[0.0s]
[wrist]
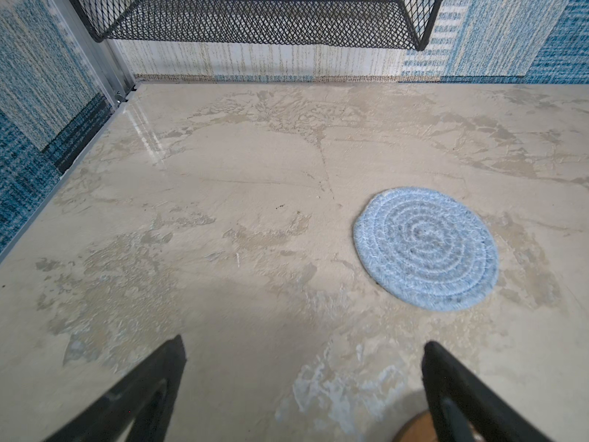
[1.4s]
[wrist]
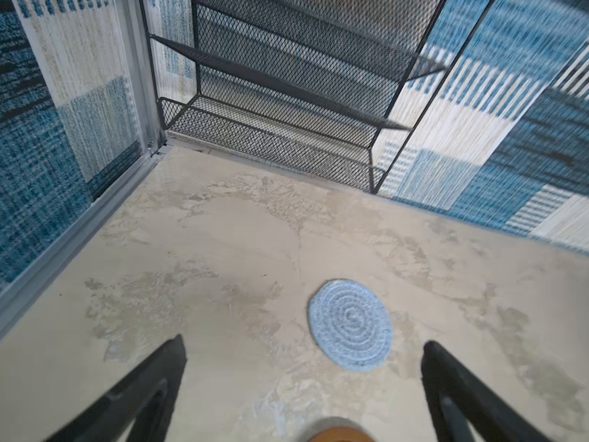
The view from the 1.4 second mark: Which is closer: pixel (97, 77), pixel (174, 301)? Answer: pixel (174, 301)
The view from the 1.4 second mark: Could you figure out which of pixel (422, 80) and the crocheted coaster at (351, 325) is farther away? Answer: pixel (422, 80)
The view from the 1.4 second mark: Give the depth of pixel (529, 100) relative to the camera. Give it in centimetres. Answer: 39.0
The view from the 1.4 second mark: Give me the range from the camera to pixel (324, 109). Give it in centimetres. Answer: 43.2
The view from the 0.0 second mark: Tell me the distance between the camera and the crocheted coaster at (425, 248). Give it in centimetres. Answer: 18.8
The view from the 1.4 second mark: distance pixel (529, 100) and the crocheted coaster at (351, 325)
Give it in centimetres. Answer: 45.1
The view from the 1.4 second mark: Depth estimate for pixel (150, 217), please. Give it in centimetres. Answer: 35.0
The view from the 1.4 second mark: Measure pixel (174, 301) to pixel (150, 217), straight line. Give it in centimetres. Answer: 12.9
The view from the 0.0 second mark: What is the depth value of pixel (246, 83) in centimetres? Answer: 35.5
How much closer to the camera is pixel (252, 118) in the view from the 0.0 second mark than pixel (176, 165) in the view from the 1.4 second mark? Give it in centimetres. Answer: 12.8
